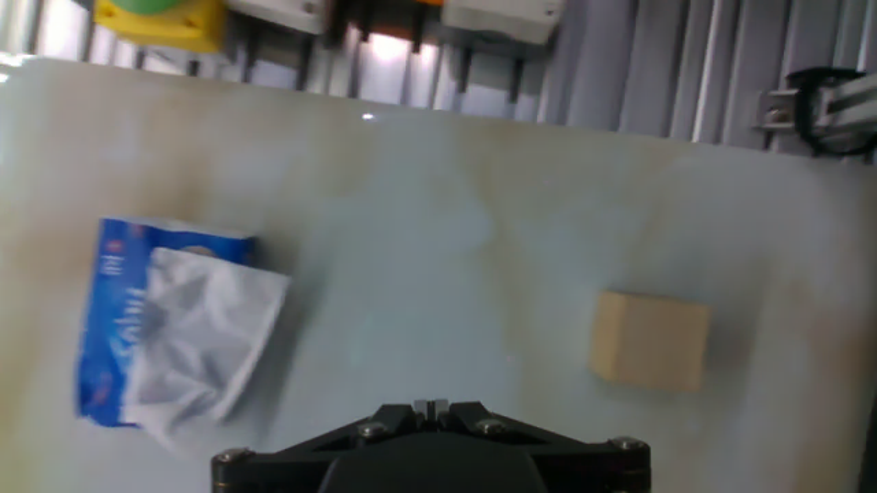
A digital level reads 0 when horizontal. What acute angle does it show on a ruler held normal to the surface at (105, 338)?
roughly 65 deg
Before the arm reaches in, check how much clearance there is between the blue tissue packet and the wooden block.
roughly 24.8 cm
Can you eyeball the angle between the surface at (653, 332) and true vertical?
roughly 88 deg
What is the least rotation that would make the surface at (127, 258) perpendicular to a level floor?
roughly 81 deg
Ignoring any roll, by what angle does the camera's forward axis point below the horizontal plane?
roughly 88 deg
